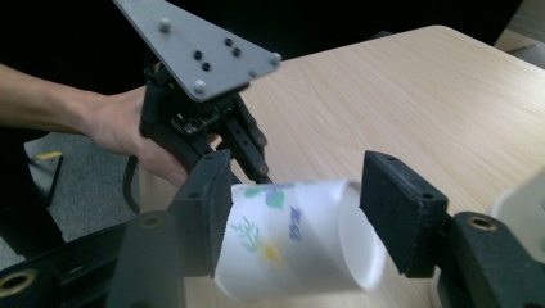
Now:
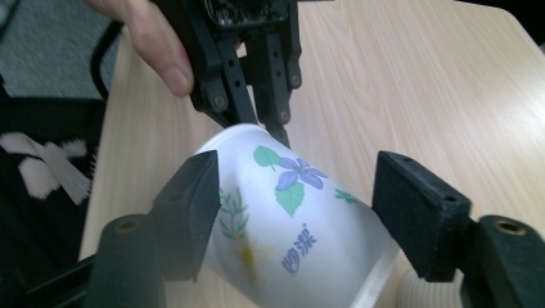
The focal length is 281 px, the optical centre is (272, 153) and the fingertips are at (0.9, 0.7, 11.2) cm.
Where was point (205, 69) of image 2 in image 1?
[189, 164]
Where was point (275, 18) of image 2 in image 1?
[224, 111]
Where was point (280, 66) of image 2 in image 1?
[245, 137]
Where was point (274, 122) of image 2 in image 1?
[258, 176]
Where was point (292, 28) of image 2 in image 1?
[242, 111]
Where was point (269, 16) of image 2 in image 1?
[220, 111]
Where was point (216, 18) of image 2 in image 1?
[185, 131]
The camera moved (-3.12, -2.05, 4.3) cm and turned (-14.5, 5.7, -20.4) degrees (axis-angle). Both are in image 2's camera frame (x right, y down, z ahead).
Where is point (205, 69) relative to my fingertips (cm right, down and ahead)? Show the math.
Match in image 1: (189, 164)
Lens distortion: small
Without the rotation = (189, 164) rotated by (14.5, -5.7, 20.4) degrees = (169, 55)
Disparity in x = 169 − 205 = -36 px
Pixels from centre = 169 − 272 = -103 px
Depth = (focal length × move right − pixels from centre × move ahead) / disparity = (281 × (-3.12) − (-103) × 4.3) / (-36) = (-876.72 − (-442.9)) / (-36) = -433.82 / (-36) = 12.1 cm
Right of the camera = (x − centre x) × depth / focal length = (205 − 272) × 12.1 / 281 = -2.9 cm
Down from the camera = (y − centre y) × depth / focal length = (69 − 153) × 12.1 / 281 = -3.6 cm
From the fingertips = (right, down, depth) − fingertips = (-2.9, -3.6, 12.1) − (0.9, 0.7, 11.2) = (-3.8, -4.3, 0.9) cm
If I closed now, would that point be between the fingertips? no
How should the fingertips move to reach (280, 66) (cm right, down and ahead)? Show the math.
Match in image 1: (245, 137)
Lens distortion: small
Without the rotation = (245, 137) rotated by (14.5, -5.7, 20.4) degrees = (236, 49)
Disparity in x = 236 − 280 = -44 px
Pixels from centre = 236 − 272 = -36 px
Depth = (focal length × move right − pixels from centre × move ahead) / disparity = (281 × (-3.12) − (-36) × 4.3) / (-44) = (-876.72 − (-154.8)) / (-44) = -721.92 / (-44) = 16.4 cm
Right of the camera = (x − centre x) × depth / focal length = (280 − 272) × 16.4 / 281 = 0.5 cm
Down from the camera = (y − centre y) × depth / focal length = (66 − 153) × 16.4 / 281 = -5.1 cm
From the fingertips = (right, down, depth) − fingertips = (0.5, -5.1, 16.4) − (0.9, 0.7, 11.2) = (-0.4, -5.8, 5.2) cm
If I closed now, would that point be between the fingertips? no
